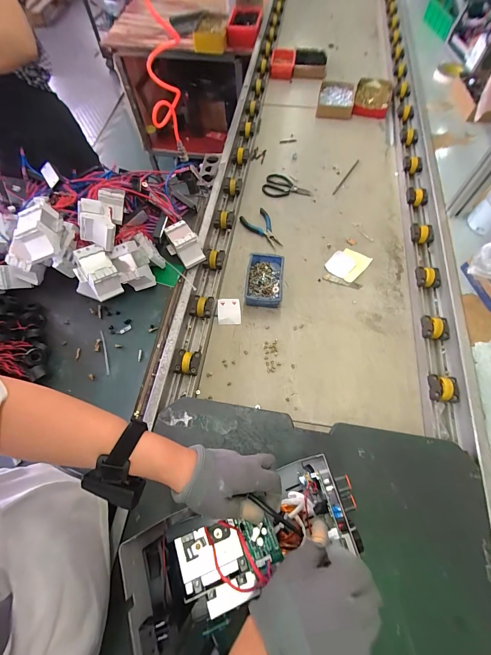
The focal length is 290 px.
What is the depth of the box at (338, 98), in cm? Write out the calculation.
Edge pixels: (318, 100), (354, 100)
Physical size across the view: about 14.1 cm
Apparent size = 354 - 318 = 36 px
Distance = focal length * physical size / apparent size = 290 * 14.1 / 36 = 113.6 cm
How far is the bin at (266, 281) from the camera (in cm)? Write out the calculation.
Edge pixels: (264, 254), (265, 307)
Physical size across the view: about 14.2 cm
Apparent size = sqrt((265 - 264)^2 + (307 - 254)^2) = 53 px
Distance = focal length * physical size / apparent size = 290 * 14.2 / 53 = 77.7 cm
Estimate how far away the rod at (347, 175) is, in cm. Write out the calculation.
Edge pixels: (359, 159), (332, 195)
Physical size across the view: about 15.2 cm
Apparent size = sqrt((359 - 332)^2 + (195 - 159)^2) = 45 px
Distance = focal length * physical size / apparent size = 290 * 15.2 / 45 = 98.0 cm
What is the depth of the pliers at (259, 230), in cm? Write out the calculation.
Edge pixels: (262, 208), (279, 246)
Physical size across the view: about 12.4 cm
Apparent size = sqrt((279 - 262)^2 + (246 - 208)^2) = 42 px
Distance = focal length * physical size / apparent size = 290 * 12.4 / 42 = 85.6 cm
